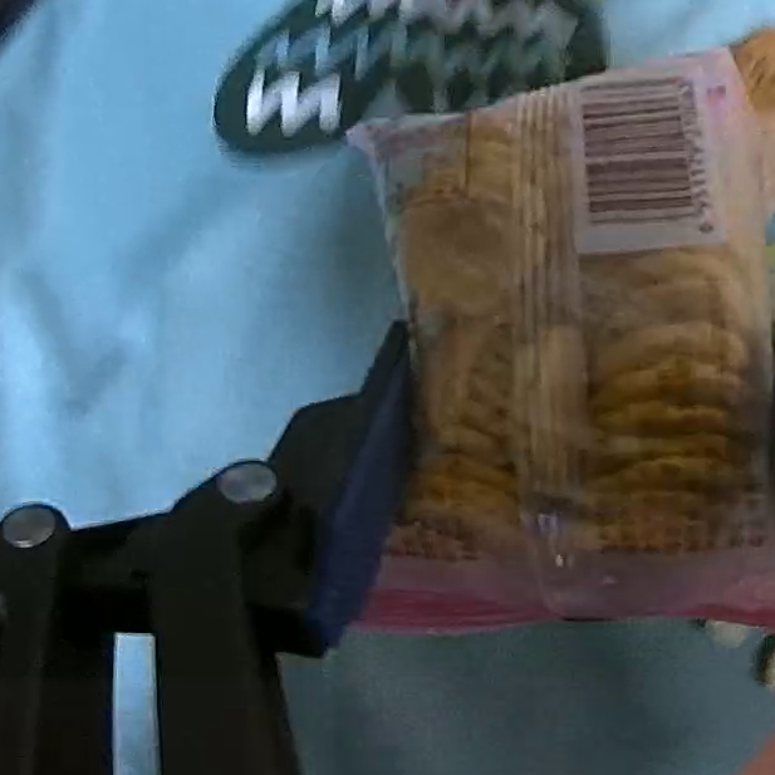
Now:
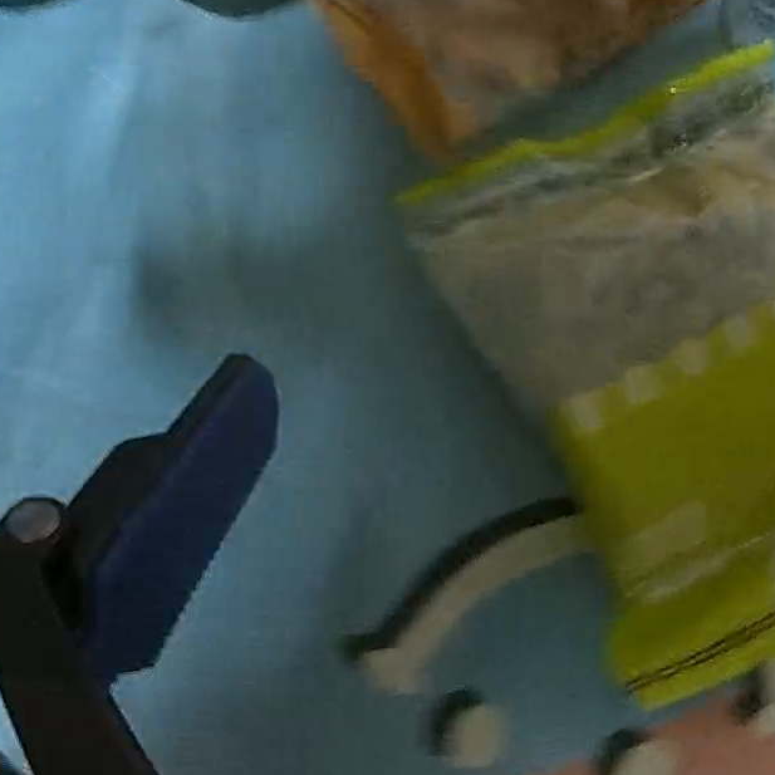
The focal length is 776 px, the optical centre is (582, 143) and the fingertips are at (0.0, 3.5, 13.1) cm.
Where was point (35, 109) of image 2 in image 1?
[291, 254]
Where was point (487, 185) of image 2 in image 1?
[758, 277]
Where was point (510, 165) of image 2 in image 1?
[771, 262]
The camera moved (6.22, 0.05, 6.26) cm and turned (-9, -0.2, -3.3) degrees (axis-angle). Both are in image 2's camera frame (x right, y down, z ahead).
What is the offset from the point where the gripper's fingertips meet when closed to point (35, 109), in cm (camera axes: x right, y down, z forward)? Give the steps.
Match in image 1: (291, 254)
Lens distortion: too large to triangulate
Estimated depth: about 16.9 cm
Right of the camera: about -14.6 cm
Down from the camera: about -0.9 cm
Offset = (right, down, depth) - fingertips = (-14.6, -0.9, 16.9) - (0.0, 3.5, 13.1) = (-14.6, -4.4, 3.8) cm
Would closing now pinch that exact spot? no
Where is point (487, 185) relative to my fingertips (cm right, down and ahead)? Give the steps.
Match in image 1: (758, 277)
Lens distortion: small
Corrected for the turn = (758, 277) rotated by (9, 0.2, 3.3) degrees = (754, 164)
Disparity in x = 754 - 487 = 267 px
Pixels from centre = 754 - 582 = 172 px
Depth = (focal length * move right - pixels from centre * move ahead) / disparity = (776 * 6.22 - 172 * 6.26) / 267 = (4826.72 - 1076.72) / 267 = 3750 / 267 = 14.0 cm
Right of the camera = (x - centre x) * depth / focal length = (487 - 582) * 14.0 / 776 = -1.7 cm
Down from the camera = (y - centre y) * depth / focal length = (185 - 143) * 14.0 / 776 = 0.8 cm
Offset = (right, down, depth) - fingertips = (-1.7, 0.8, 14.0) - (0.0, 3.5, 13.1) = (-1.7, -2.7, 0.9) cm
Would closing now pinch that exact spot? no
